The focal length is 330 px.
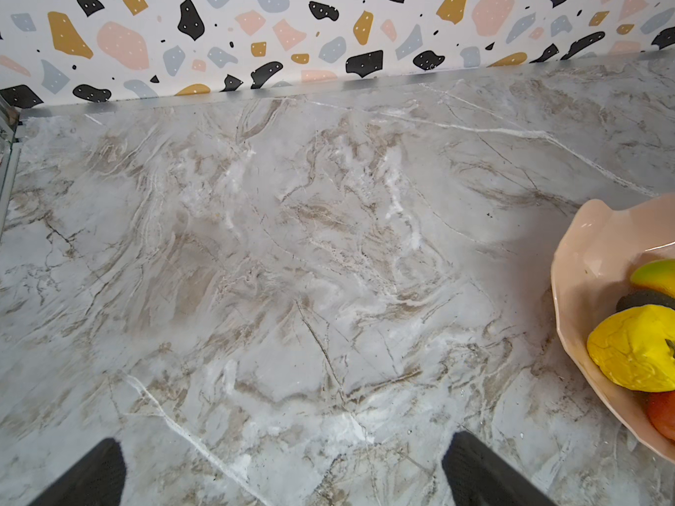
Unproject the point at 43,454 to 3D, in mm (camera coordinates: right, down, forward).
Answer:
(-259, 166, 250)

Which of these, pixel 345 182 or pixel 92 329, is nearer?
pixel 92 329

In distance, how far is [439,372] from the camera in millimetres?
342

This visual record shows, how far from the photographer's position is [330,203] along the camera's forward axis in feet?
1.334

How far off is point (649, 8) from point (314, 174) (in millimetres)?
553

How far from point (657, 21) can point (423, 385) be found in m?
0.650

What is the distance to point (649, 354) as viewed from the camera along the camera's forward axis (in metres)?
0.305

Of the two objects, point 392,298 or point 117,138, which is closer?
point 392,298

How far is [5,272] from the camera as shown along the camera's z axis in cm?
30.7

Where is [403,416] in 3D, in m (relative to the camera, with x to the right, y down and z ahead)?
(0.058, 0.143, 0.318)

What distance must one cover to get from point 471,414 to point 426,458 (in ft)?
0.194

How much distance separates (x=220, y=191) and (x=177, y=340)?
0.566 ft

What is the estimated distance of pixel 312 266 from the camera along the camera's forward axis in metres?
0.368

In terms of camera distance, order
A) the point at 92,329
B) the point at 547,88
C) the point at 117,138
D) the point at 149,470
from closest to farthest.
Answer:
the point at 149,470
the point at 92,329
the point at 117,138
the point at 547,88

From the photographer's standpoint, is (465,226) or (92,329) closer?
(92,329)

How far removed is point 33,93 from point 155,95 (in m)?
0.161

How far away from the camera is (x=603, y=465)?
1.089 feet

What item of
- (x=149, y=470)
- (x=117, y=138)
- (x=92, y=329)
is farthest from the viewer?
(x=117, y=138)

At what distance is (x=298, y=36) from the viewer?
0.457 meters

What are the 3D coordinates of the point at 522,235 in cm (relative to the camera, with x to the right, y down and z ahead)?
(20.9, -1.8, 42.7)

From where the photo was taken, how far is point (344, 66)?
51.3 centimetres

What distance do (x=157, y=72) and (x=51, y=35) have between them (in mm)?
120

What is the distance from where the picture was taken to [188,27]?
402 mm
